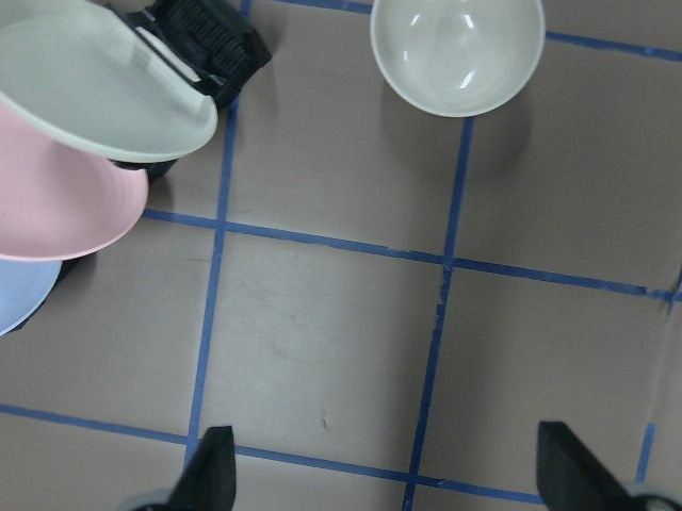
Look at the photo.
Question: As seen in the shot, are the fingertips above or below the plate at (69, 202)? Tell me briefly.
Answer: In the shot, the fingertips are below the plate at (69, 202).

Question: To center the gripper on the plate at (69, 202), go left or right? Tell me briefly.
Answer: Horizontally, the plate at (69, 202) is offset from the gripper to the left.

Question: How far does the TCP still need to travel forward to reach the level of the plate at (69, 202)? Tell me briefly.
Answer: The gripper's remaining advance to be level with the plate at (69, 202) is 30.6cm.

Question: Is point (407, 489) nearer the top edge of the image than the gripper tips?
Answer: No.

